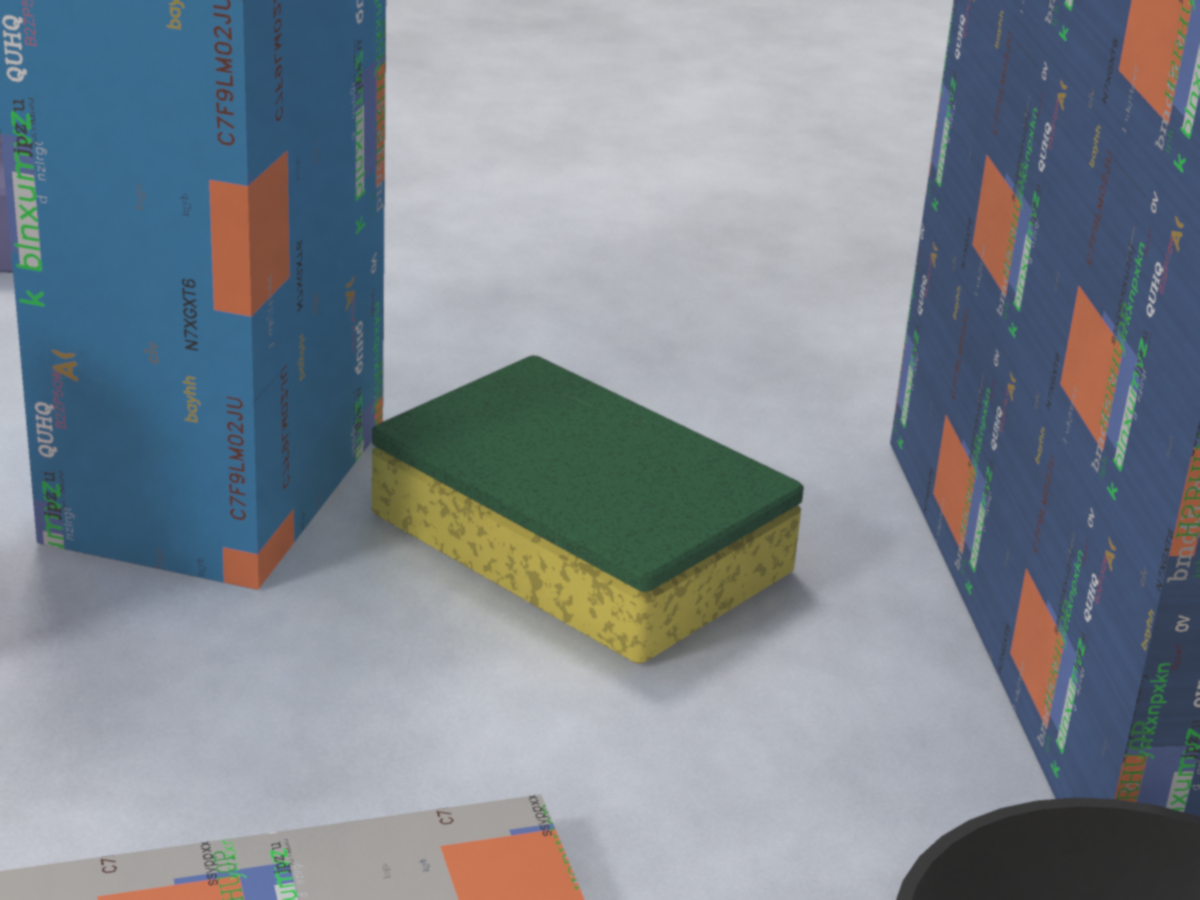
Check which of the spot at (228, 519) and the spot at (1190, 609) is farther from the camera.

spot at (228, 519)

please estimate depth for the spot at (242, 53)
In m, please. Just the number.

0.499

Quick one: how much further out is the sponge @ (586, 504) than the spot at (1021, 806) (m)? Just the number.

0.105

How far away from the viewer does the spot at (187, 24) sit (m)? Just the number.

0.500

